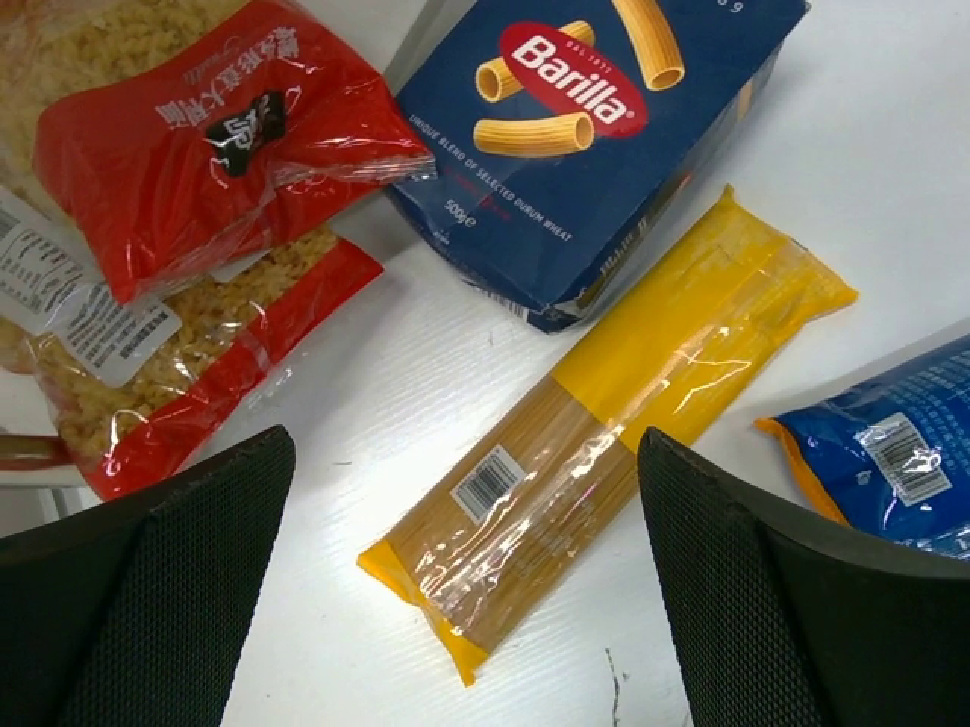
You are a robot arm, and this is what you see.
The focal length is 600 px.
**Question:** From the wrist camera view, how far is the box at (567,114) from the fingertips (millimetres)? Return JSON.
**Answer:** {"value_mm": 210}

**Question:** Test item: indicate whether the long yellow bag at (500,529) is located left or right of the gripper. Return JSON.
**Answer:** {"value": "right"}

**Question:** Suppose you drive the end effector forward by 24 mm. Would you still come up short of the long yellow bag? Return JSON.
**Answer:** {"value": true}

